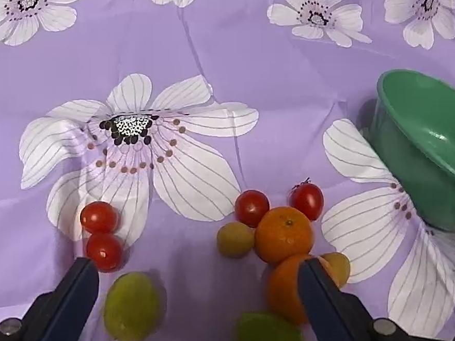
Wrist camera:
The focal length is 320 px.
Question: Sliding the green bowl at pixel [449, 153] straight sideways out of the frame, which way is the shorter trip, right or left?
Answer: Right

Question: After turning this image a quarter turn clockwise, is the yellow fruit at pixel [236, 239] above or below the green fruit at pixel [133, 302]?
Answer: Below

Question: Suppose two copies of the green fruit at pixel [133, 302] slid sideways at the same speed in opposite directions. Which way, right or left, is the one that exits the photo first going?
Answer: Left

